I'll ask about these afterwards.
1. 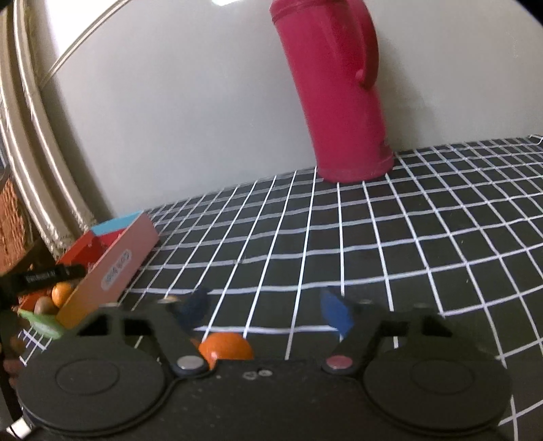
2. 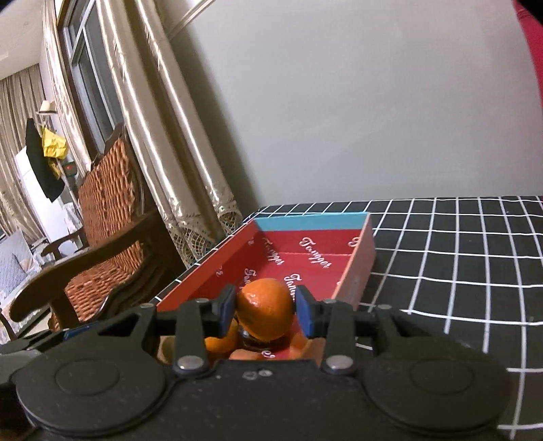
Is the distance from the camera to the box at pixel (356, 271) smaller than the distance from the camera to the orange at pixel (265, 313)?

No.

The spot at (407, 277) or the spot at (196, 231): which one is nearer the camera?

The spot at (407, 277) is closer.

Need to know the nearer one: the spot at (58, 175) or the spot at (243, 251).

Pretty sure it's the spot at (243, 251).

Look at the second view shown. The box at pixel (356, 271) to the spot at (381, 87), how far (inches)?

Estimated: 12.5 in.

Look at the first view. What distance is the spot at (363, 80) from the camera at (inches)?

Depth: 10.5 in.

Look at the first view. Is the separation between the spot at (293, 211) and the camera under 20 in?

Yes.

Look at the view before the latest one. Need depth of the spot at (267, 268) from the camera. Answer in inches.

The spot at (267, 268) sits about 10.1 in away.

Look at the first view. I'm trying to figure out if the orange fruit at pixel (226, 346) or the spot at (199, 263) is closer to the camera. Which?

Pretty sure it's the orange fruit at pixel (226, 346).

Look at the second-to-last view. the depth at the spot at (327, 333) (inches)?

About 6.6 in from the camera.

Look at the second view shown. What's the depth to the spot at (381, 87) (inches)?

About 13.2 in from the camera.

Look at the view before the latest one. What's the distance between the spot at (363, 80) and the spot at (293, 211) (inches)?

My estimate is 8.1 in.

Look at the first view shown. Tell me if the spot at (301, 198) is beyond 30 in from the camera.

No.

